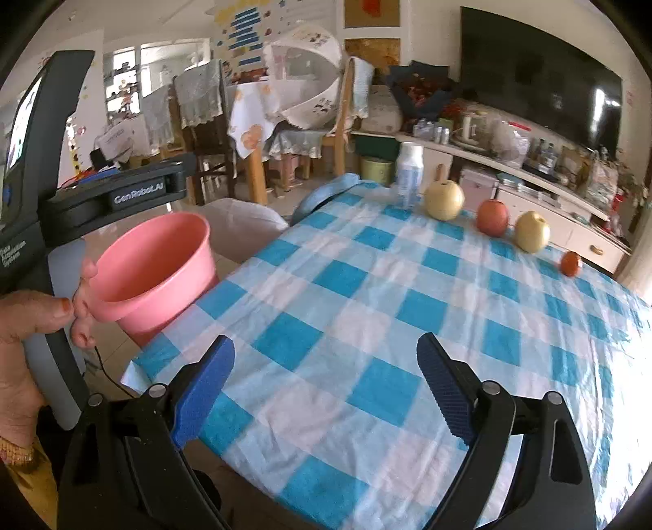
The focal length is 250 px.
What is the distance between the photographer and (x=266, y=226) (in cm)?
43.6

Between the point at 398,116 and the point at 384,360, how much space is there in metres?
1.55

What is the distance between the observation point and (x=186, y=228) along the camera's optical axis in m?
0.37

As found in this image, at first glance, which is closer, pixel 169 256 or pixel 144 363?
pixel 144 363

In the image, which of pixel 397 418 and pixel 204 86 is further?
pixel 204 86

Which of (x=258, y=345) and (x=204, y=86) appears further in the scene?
(x=204, y=86)

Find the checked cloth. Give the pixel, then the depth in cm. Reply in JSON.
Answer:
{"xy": [408, 294], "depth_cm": 30.1}

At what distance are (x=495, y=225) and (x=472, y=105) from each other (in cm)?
132.0

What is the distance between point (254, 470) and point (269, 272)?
0.24m

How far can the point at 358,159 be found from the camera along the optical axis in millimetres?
1593

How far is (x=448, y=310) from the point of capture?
27.9 centimetres

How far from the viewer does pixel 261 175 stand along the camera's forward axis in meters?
1.39

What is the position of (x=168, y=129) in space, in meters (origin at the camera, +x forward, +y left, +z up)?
(1.174, 1.016, 0.894)

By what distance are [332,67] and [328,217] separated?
3.867ft

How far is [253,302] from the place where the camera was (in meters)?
0.29

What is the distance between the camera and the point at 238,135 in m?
1.13

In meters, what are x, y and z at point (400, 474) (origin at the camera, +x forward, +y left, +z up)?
(0.143, -0.057, -0.162)

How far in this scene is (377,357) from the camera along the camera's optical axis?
0.763 ft

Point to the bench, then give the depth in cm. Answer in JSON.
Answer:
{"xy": [367, 310], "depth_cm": 28.1}
